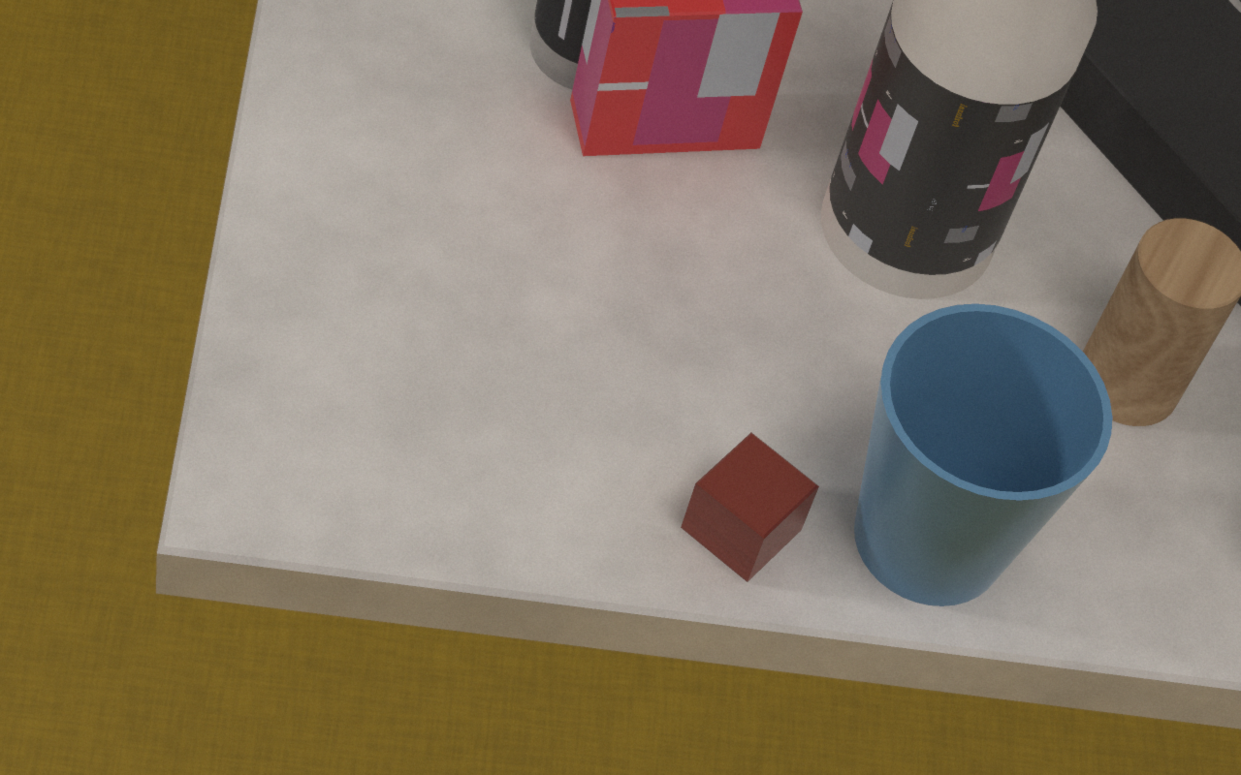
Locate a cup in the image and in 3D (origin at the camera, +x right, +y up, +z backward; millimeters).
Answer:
(982, 430), at (124, -15, -897)

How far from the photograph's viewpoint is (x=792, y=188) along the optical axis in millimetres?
990

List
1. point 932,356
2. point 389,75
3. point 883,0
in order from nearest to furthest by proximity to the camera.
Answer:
point 932,356 → point 389,75 → point 883,0

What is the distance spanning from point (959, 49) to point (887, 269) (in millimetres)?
117

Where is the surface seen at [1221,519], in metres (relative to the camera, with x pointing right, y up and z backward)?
(0.214, -0.047, -0.933)

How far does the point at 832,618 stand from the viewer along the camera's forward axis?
0.884m

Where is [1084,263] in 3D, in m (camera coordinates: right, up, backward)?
(0.176, 0.047, -0.992)

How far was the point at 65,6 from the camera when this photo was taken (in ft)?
6.150

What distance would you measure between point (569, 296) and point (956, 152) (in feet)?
0.489

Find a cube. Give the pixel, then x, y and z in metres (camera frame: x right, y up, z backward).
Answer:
[748, 507], at (0.043, -0.040, -0.868)

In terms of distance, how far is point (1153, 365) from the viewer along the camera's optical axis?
0.920 m

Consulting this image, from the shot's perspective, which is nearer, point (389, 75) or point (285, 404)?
point (285, 404)

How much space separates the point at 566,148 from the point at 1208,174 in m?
0.242

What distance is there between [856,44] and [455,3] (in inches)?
6.31

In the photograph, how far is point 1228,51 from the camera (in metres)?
1.022

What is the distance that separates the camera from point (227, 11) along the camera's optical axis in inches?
74.65

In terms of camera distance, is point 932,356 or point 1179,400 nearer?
point 932,356

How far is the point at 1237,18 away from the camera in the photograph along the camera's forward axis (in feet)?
3.391

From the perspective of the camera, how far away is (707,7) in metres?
0.929
